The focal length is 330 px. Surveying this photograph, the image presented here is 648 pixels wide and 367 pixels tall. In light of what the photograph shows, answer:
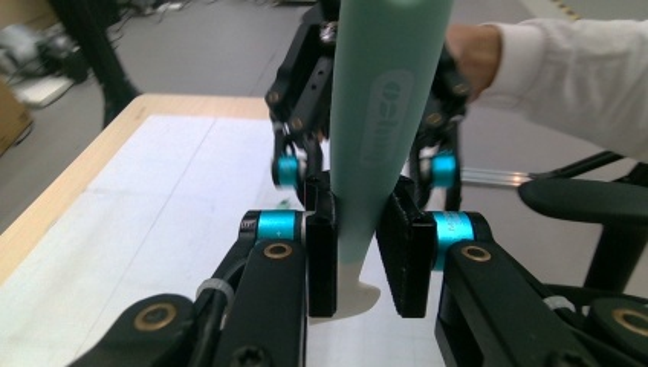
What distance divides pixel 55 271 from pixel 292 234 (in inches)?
16.98

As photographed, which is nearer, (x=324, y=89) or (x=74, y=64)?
(x=324, y=89)

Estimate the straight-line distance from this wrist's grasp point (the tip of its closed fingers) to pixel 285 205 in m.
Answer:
0.334

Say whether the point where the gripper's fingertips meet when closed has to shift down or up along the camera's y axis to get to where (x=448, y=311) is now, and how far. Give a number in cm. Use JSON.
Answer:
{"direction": "down", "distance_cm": 2.2}

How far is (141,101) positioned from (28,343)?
47.6 cm

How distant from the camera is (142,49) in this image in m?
2.250

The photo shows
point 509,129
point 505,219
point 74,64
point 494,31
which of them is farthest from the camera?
point 74,64

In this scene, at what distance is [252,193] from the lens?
0.464 m

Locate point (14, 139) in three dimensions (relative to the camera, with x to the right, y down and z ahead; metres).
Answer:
(-1.472, -0.205, 1.565)

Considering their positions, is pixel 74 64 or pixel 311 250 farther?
pixel 74 64

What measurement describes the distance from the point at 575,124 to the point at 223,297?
0.340m

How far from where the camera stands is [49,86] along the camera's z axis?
1.860 meters

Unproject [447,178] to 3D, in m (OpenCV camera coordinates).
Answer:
(0.067, -0.003, 0.180)

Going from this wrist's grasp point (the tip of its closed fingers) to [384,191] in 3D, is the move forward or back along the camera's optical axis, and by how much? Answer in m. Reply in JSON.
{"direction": "back", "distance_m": 0.019}

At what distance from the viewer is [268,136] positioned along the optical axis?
1.820ft

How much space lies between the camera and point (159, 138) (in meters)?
0.556

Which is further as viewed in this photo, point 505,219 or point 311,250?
point 505,219

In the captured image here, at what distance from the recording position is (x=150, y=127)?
1.893 ft

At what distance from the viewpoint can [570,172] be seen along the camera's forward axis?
4.137 feet

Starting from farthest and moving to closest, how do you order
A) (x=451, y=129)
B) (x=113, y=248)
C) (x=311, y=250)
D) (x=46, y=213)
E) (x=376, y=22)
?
(x=46, y=213) > (x=113, y=248) > (x=451, y=129) > (x=311, y=250) > (x=376, y=22)

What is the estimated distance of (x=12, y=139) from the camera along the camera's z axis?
5.115ft

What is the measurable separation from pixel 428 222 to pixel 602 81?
28.4 centimetres

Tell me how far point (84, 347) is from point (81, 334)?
0.052 ft

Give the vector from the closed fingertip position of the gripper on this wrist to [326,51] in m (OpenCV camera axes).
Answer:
(-0.008, -0.086, 0.083)

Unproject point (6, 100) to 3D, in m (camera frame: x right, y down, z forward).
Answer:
(-1.479, -0.386, 1.537)

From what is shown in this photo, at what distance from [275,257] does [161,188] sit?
46.1 centimetres

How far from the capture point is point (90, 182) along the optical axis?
49.0cm
